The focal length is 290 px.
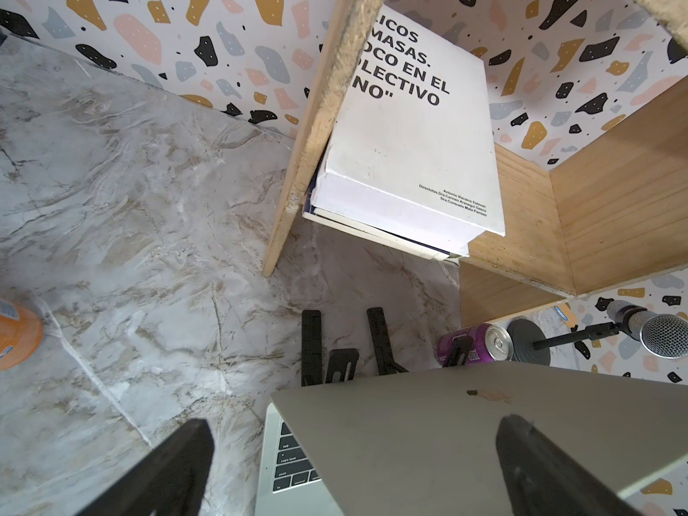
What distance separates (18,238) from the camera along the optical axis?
363 millimetres

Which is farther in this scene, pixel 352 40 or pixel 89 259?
pixel 89 259

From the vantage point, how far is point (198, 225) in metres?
0.44

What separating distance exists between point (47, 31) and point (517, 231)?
716 millimetres

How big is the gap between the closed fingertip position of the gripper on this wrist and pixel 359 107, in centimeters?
21.5

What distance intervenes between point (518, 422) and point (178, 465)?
3.80 inches

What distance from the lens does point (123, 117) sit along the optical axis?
46.1cm

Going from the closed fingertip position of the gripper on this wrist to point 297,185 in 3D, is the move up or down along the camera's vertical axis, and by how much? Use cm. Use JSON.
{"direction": "up", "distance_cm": 11.2}

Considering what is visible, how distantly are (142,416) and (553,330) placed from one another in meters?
0.78

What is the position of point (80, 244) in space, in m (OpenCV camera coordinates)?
(-0.330, -0.016, 0.381)

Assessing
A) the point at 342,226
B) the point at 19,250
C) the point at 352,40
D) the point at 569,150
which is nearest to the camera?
the point at 352,40

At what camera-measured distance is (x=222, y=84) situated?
506 millimetres

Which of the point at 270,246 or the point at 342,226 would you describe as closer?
the point at 342,226

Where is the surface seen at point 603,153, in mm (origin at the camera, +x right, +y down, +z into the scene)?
(346, -130, 373)

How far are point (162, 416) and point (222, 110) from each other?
46.9 centimetres

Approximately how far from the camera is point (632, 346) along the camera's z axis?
59.2cm

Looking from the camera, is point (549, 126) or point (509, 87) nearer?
point (509, 87)

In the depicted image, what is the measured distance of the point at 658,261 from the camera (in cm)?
29.0

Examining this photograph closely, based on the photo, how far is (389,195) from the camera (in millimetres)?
209

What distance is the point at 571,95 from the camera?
471mm

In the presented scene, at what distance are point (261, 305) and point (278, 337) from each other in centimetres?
5.1

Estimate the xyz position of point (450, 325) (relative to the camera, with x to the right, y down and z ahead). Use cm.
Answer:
(20.3, 12.1, 53.4)

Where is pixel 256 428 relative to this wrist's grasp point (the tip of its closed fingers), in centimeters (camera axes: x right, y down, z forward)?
(-11.6, 15.1, 27.8)

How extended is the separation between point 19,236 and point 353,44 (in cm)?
44.8

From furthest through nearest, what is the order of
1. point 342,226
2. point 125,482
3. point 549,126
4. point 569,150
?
point 569,150 > point 549,126 > point 342,226 > point 125,482

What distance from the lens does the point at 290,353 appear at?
0.42m

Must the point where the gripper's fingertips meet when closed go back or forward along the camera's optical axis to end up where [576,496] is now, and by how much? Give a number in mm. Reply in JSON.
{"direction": "back", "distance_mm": 33}
